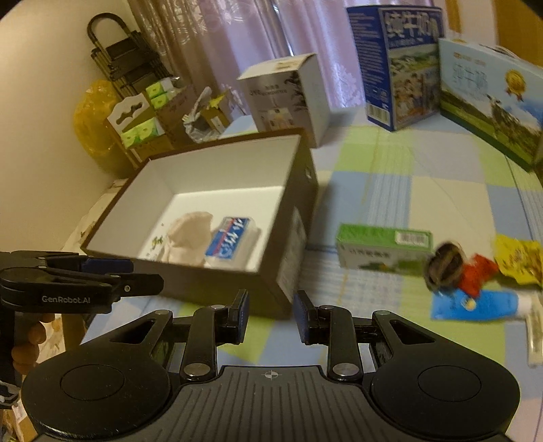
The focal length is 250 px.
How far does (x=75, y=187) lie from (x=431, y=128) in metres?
1.804

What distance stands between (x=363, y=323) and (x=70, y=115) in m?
1.789

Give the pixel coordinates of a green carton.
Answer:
(383, 249)

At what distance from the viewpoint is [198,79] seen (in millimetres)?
1515

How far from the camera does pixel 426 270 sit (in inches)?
9.99

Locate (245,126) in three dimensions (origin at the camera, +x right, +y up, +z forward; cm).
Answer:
(-7.1, 30.5, 66.9)

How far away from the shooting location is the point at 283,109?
0.448 m

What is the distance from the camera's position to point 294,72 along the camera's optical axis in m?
0.375

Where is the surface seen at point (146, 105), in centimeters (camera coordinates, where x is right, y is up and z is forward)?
(-76.1, 78.7, 127.6)

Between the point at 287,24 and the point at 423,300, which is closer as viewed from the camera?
the point at 423,300

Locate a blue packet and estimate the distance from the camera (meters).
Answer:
[475, 305], 0.210 meters

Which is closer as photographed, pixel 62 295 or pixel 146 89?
pixel 62 295

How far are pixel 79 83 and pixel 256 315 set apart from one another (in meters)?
1.761

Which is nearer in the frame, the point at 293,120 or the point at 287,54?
the point at 293,120

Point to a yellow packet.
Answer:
[519, 260]

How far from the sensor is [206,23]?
1.149m

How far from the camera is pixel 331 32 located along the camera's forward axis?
3.318 ft

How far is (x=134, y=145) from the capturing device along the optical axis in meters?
1.070

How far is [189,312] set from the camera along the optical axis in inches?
13.17

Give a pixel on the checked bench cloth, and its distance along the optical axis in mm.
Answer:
(390, 190), 368 mm

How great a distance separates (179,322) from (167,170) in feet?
1.519
